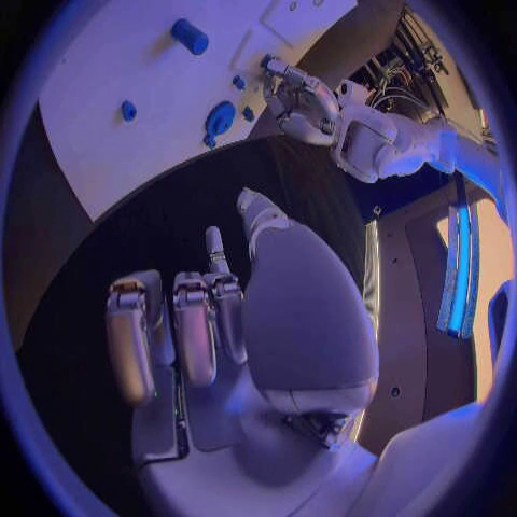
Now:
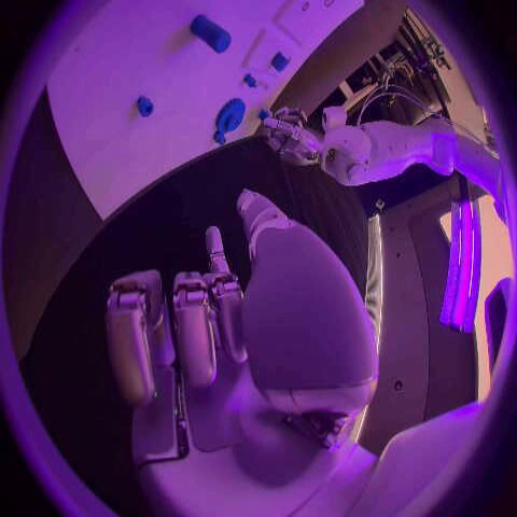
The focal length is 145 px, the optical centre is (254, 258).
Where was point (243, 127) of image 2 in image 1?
[234, 131]
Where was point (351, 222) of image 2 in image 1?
[348, 227]
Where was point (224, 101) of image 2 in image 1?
[213, 104]
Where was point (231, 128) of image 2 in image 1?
[220, 132]
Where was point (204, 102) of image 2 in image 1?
[192, 106]
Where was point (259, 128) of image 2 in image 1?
[251, 132]
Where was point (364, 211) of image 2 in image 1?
[361, 217]
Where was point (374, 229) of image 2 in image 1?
[371, 234]
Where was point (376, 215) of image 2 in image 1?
[373, 221]
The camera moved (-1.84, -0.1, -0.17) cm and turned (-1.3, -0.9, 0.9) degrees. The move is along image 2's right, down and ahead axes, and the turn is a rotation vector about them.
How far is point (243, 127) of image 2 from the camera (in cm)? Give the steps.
In image 1: (234, 131)
Lens distortion: too large to triangulate
Depth by eye ≈ 28.8 cm
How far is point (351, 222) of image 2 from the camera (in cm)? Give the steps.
In image 1: (348, 227)
Lens distortion: too large to triangulate
Depth by eye ≈ 157.1 cm
